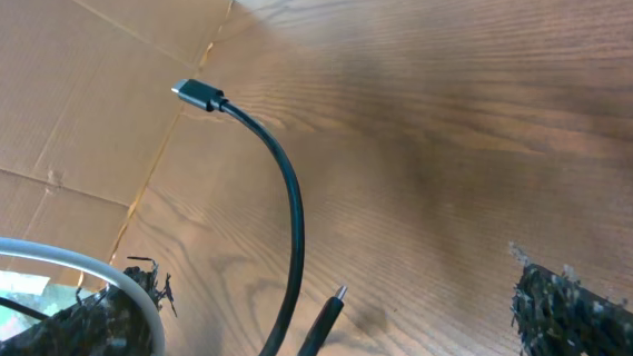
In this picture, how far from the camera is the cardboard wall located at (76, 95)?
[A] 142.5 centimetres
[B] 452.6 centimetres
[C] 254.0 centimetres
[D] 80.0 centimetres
D
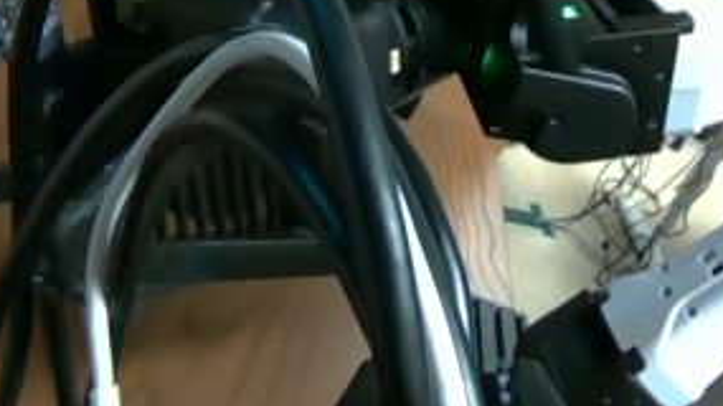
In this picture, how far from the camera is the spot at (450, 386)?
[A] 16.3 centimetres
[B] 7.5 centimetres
B
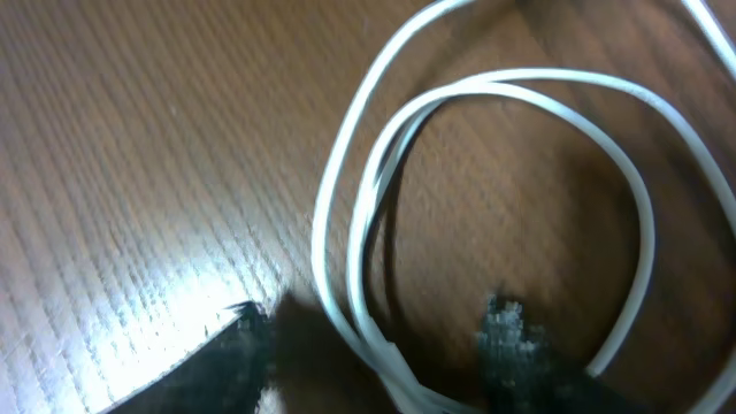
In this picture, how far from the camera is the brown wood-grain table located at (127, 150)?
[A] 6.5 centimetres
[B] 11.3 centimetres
B
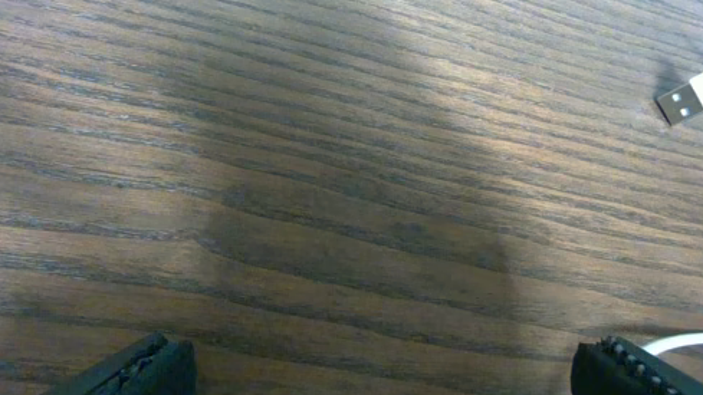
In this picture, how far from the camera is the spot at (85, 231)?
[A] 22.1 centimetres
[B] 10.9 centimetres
B
